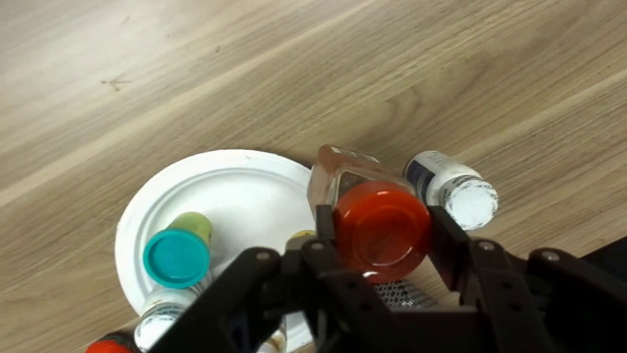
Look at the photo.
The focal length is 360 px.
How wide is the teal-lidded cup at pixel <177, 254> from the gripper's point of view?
about 0.061 metres

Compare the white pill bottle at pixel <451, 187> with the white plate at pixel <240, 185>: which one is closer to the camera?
the white pill bottle

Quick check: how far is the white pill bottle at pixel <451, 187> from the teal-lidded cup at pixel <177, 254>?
about 0.217 metres

